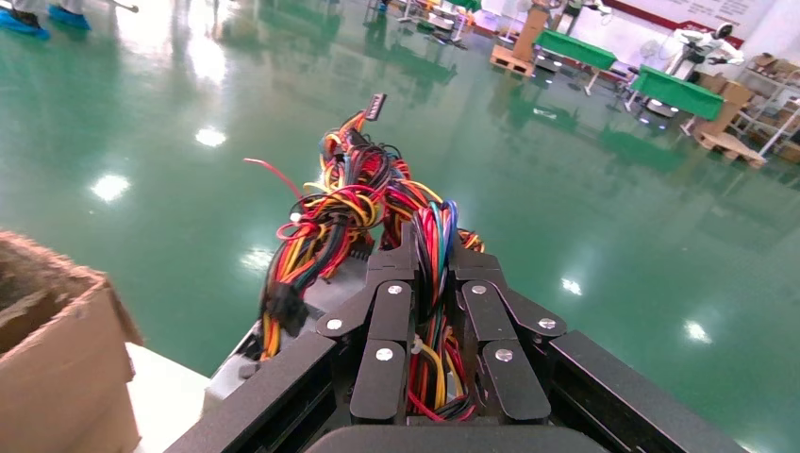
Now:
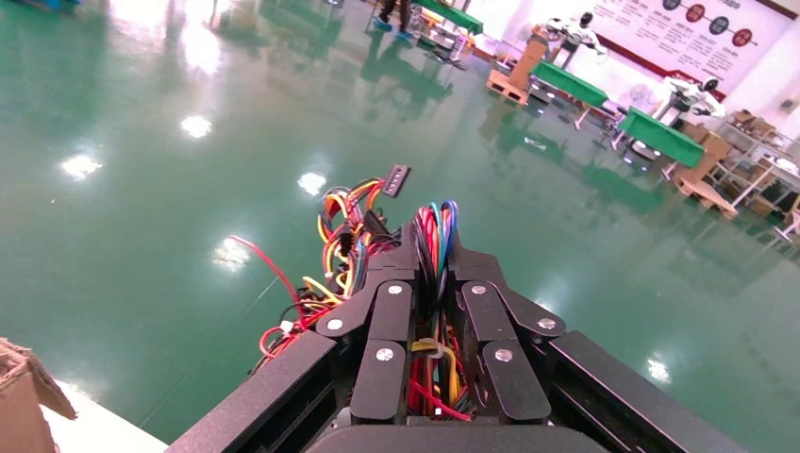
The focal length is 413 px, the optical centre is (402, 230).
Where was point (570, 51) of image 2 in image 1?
[573, 16]
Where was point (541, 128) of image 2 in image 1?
[551, 99]
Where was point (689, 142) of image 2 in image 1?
[706, 93]
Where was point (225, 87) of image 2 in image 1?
[235, 92]
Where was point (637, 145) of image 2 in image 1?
[652, 104]
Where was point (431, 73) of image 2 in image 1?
[434, 56]
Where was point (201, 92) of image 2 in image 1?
[212, 99]
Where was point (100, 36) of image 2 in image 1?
[113, 57]
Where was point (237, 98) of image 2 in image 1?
[246, 102]
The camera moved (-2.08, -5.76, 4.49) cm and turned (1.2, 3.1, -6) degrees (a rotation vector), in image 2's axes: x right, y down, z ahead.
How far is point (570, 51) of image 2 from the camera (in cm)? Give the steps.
Same point in image 1: (573, 16)
Lens distortion: small
Without the rotation = (573, 16) rotated by (-1.2, -3.1, 6) degrees = (566, 49)
Parallax in x = 566 - 570 = -4 px, too small to triangulate
Depth by eye: about 572.8 cm
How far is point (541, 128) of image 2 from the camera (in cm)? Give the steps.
Same point in image 1: (551, 99)
Lens distortion: small
Without the rotation = (551, 99) rotated by (-1.2, -3.1, 6) degrees = (537, 125)
Parallax in x = 537 - 541 = -4 px, too small to triangulate
Depth by eye: about 475.6 cm
